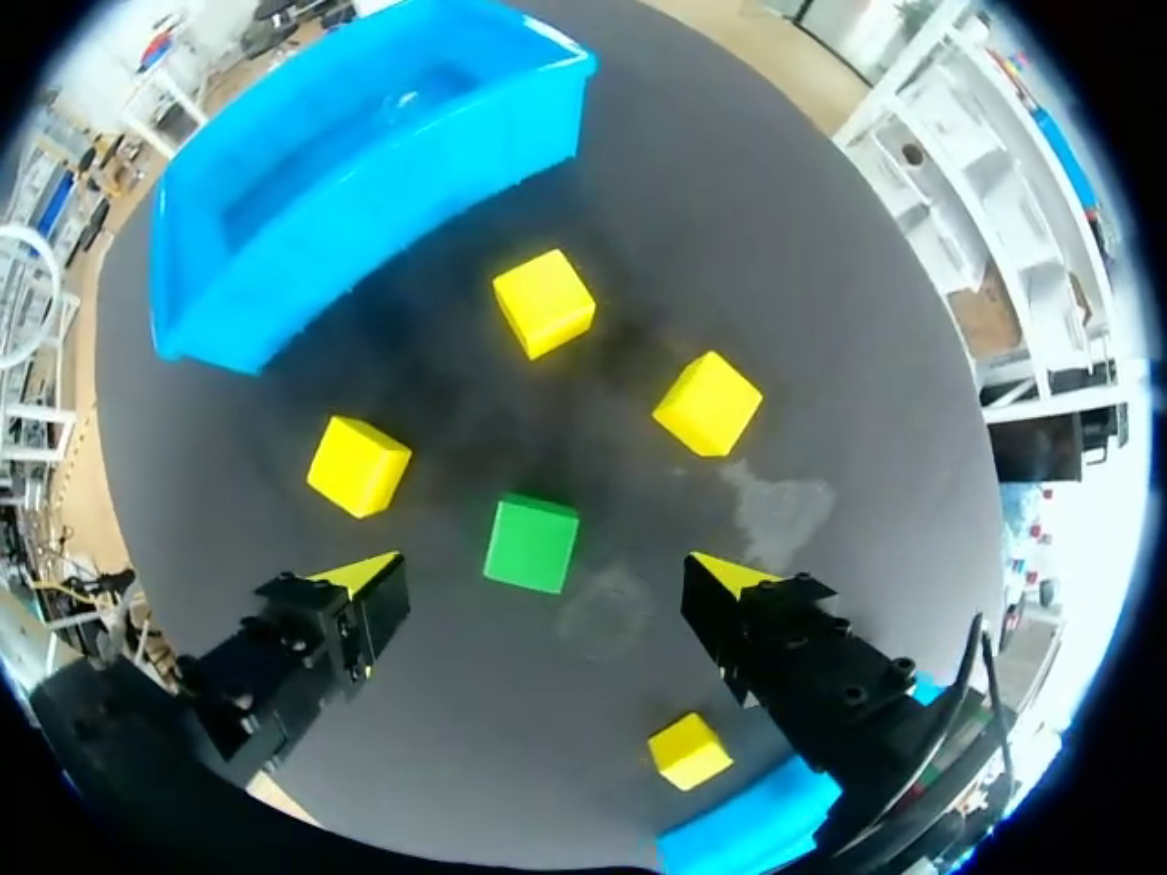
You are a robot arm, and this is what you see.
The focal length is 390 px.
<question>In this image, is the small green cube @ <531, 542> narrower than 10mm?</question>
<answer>no</answer>
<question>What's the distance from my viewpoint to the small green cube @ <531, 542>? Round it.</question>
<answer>approximately 5in</answer>
